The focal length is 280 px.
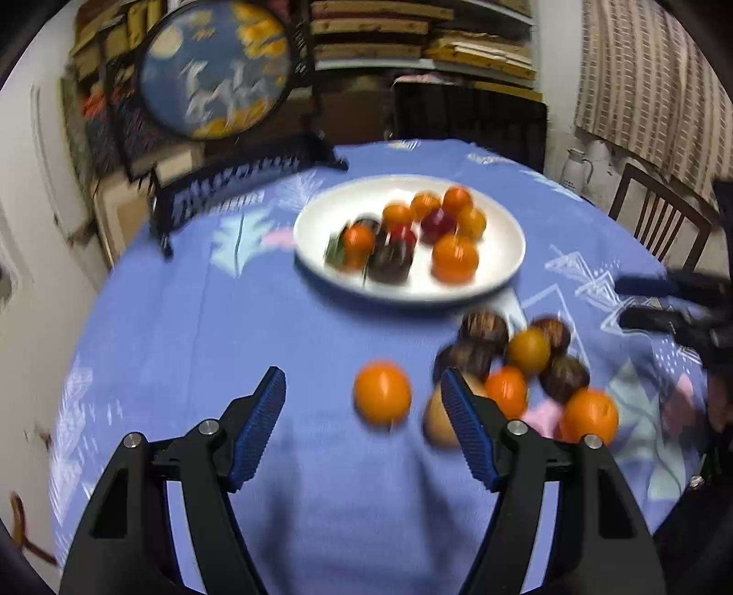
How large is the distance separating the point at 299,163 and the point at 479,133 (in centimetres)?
112.2

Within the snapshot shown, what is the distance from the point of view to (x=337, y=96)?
1003mm

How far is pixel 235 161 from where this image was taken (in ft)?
1.38

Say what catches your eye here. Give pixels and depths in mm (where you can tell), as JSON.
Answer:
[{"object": "white plate", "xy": [504, 270]}, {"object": "blue patterned tablecloth", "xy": [229, 348], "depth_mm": 222}, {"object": "loose round orange", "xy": [381, 397], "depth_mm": 158}, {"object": "round painted screen", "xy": [216, 78]}]

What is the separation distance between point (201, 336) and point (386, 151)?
60.9 cm

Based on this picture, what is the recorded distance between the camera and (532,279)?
270 millimetres

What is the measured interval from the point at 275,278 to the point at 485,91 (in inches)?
56.99

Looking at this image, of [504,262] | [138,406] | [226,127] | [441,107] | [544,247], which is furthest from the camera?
[441,107]

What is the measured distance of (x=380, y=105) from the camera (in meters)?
1.06

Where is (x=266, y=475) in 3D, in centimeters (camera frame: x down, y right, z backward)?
(11.0, -6.1, -14.5)

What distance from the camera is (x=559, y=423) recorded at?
0.15 metres

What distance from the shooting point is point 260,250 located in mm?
328

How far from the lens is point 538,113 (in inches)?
43.66

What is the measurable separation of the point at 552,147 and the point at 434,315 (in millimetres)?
1735

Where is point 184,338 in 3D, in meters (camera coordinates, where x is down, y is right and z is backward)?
(0.036, -0.171, -0.230)

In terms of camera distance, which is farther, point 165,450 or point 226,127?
point 226,127

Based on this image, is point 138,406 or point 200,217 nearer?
point 138,406

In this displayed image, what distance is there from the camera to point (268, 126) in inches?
39.88
